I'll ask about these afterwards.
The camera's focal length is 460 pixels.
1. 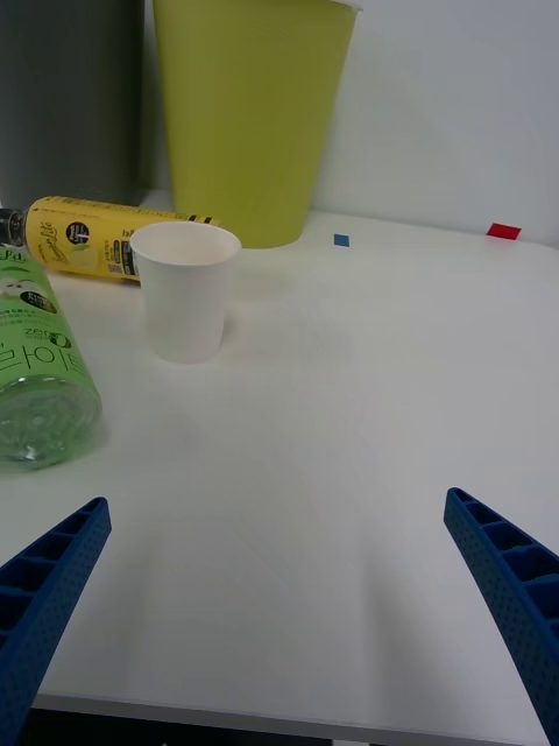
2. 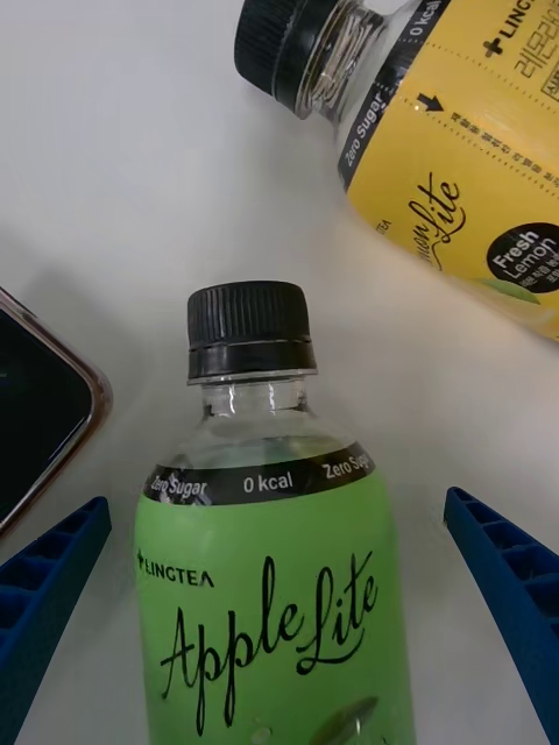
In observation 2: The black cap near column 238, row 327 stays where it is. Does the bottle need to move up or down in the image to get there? up
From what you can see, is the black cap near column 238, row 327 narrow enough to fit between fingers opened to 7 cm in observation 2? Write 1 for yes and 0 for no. 1
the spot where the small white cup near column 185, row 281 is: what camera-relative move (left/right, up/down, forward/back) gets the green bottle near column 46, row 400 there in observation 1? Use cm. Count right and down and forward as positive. 5.4, -7.0, 6.3
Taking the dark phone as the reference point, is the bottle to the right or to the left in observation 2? right
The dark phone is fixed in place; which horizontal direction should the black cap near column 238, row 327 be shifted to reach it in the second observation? left
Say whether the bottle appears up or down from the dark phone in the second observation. down
